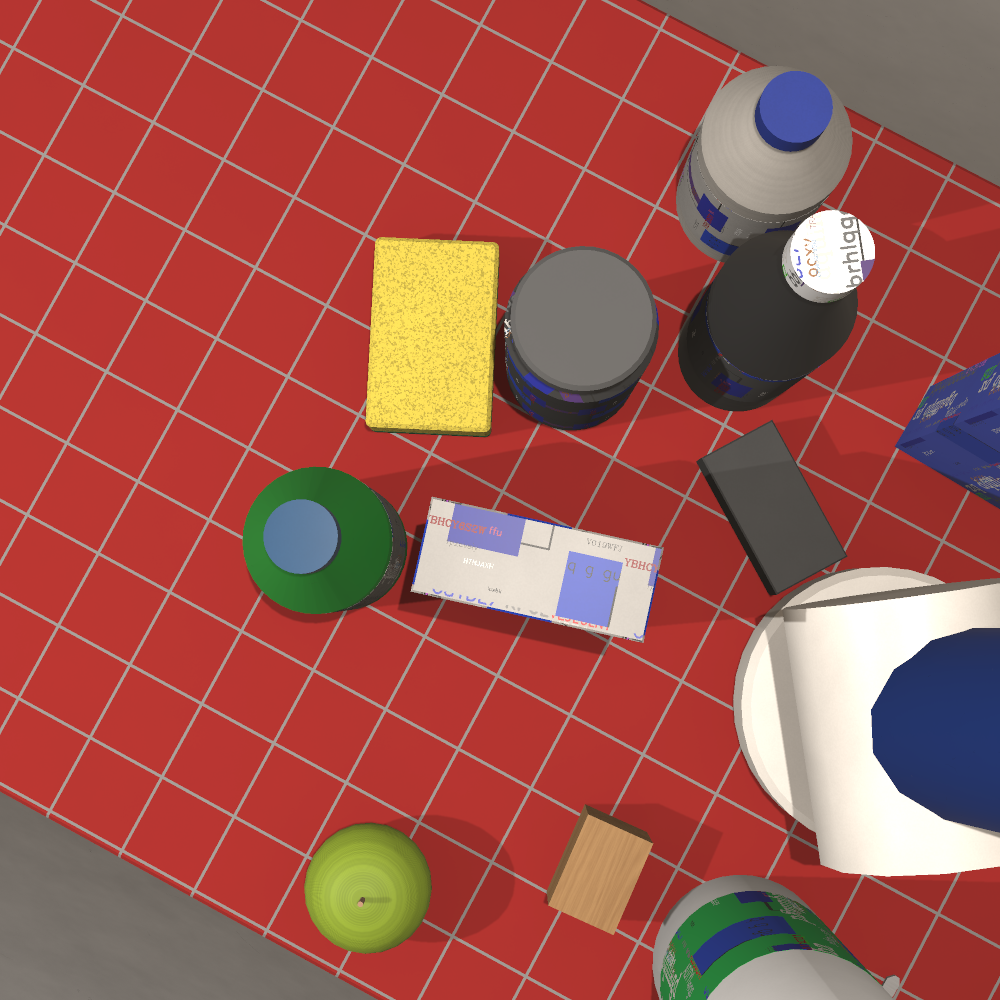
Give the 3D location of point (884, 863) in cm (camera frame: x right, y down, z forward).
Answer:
(15.7, 14.8, 61.6)

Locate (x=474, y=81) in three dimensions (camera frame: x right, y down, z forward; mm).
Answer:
(-13, -215, 775)

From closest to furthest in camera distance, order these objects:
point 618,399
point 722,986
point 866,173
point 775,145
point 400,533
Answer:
point 722,986, point 775,145, point 618,399, point 400,533, point 866,173

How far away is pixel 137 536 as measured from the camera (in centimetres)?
76.4

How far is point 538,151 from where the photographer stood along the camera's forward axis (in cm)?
77.3

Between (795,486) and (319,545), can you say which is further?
(795,486)

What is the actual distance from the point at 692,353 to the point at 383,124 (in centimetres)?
20.4

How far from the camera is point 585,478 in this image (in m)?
0.76

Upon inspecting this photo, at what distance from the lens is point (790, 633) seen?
0.66 meters

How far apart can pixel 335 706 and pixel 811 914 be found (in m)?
0.25

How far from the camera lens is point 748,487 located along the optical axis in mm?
738

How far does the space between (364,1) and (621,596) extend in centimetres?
37.2

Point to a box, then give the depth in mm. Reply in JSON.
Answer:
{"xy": [771, 508], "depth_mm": 737}

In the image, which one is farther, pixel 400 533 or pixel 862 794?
pixel 400 533

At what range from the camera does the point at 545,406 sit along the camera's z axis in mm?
687

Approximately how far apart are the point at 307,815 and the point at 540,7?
16.85 inches

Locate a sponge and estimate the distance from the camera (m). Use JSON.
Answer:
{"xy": [433, 337], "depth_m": 0.740}

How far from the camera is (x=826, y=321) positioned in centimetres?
59.2

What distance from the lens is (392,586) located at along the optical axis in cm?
75.5
